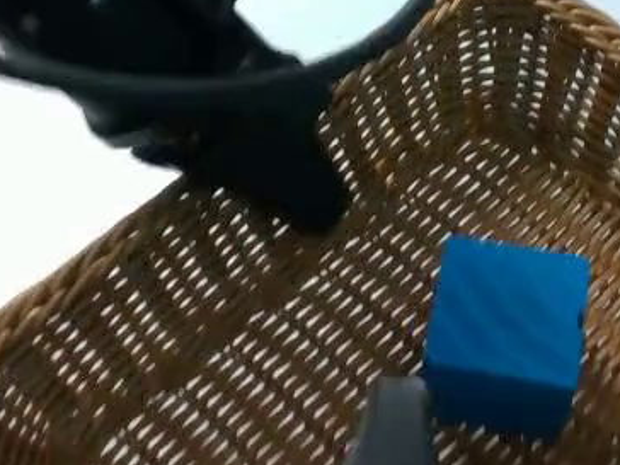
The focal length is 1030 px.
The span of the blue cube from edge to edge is 48 millimeters.
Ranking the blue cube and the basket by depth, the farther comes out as the basket.
